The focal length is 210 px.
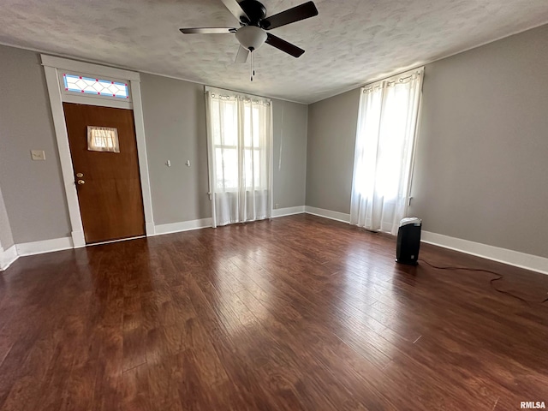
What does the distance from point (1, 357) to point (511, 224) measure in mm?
5064

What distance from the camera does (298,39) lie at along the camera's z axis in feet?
8.48

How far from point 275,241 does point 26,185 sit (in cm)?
363

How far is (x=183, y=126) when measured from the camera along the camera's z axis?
3.97 m

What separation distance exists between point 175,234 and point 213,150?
1766mm

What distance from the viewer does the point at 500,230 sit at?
2805 mm

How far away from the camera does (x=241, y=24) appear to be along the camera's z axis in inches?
86.5

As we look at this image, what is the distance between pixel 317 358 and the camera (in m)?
1.42

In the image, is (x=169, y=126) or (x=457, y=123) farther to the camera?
(x=169, y=126)

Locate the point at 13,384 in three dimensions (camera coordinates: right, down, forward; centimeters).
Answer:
(-151, 104, 124)

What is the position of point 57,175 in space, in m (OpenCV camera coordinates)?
(-3.16, -0.43, 3.13)

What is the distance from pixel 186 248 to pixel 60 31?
9.77ft

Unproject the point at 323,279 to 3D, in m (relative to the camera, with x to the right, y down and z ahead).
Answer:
(0.56, 0.84, 2.42)

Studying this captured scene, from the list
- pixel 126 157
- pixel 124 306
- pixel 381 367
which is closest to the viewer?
pixel 381 367

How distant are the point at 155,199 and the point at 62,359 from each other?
2820 mm

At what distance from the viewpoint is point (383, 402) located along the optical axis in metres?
1.14

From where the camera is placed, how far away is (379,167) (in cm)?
399

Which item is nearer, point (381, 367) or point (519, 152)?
point (381, 367)

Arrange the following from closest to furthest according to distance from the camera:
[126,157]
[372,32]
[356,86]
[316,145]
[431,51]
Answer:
[372,32] → [431,51] → [126,157] → [356,86] → [316,145]

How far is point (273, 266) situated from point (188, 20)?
2.93 m

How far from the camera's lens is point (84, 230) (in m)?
3.37

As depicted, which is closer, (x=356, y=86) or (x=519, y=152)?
(x=519, y=152)

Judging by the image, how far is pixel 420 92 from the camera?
336 centimetres
